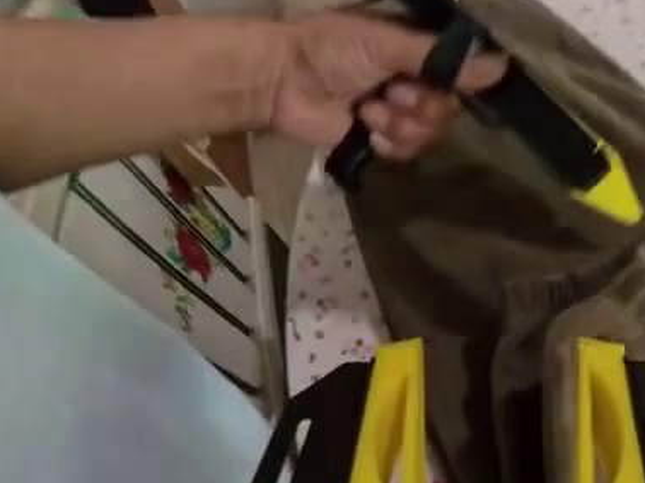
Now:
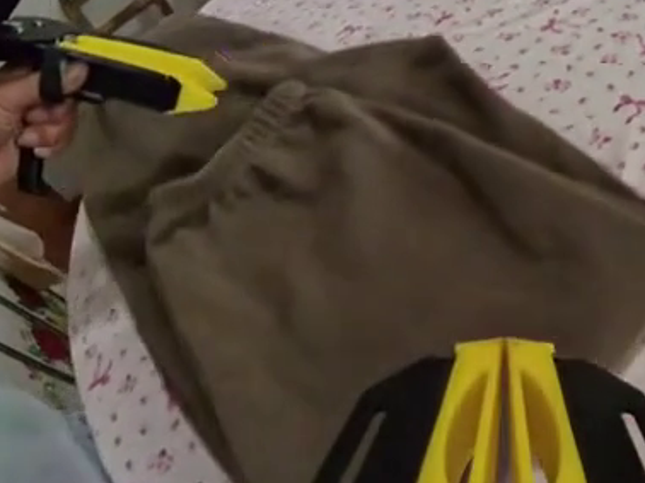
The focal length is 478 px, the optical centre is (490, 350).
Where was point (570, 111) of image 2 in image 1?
out of view
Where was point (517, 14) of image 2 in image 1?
out of view
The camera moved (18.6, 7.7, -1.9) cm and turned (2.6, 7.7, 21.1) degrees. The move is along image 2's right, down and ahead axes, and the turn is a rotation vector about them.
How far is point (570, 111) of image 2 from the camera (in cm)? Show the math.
In image 1: out of view, so can't triangulate
Depth by eye ≈ 31.9 cm
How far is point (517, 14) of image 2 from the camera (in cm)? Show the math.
In image 1: out of view, so can't triangulate
Depth by eye ≈ 38.5 cm
